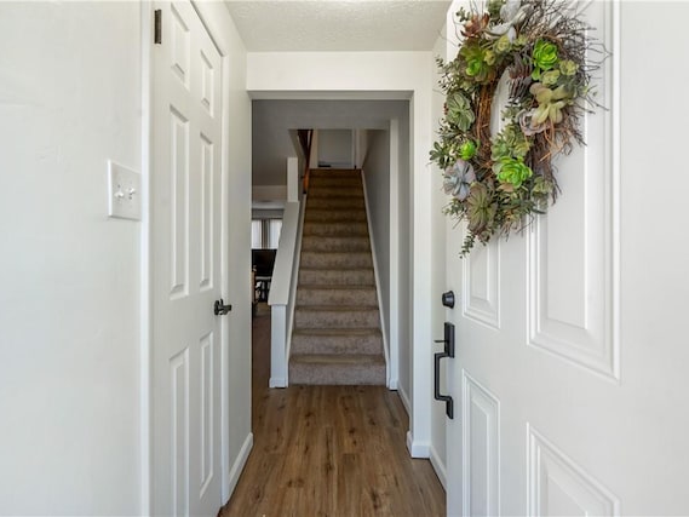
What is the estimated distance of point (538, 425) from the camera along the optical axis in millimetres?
720

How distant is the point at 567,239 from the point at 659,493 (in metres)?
0.37

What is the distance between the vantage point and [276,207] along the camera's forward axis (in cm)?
887

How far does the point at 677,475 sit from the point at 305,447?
81.2 inches

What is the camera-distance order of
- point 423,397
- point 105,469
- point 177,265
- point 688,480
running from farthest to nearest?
point 423,397 → point 177,265 → point 105,469 → point 688,480

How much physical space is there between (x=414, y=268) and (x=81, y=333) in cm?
169

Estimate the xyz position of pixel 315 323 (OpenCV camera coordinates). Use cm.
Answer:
(-30, 68, 378)

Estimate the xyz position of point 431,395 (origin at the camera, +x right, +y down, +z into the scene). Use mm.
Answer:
(495, 782, 2107)

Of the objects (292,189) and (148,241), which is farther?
(292,189)

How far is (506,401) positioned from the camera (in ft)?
2.71

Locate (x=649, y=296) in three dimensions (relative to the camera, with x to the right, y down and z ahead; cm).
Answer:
(39, 5, 48)

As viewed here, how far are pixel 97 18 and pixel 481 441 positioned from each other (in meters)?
1.35

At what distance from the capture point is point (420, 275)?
212 cm

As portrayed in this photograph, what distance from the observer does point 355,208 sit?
17.1 ft

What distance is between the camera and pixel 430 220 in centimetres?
210

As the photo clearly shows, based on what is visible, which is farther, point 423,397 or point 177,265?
point 423,397

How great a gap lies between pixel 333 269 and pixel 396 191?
1654 mm

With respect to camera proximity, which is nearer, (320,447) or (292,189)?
(320,447)

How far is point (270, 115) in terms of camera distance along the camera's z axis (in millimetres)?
2945

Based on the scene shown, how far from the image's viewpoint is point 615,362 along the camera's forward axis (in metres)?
0.54

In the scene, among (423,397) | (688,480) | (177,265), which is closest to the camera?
(688,480)

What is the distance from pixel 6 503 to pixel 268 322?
5851mm

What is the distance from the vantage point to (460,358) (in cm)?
110
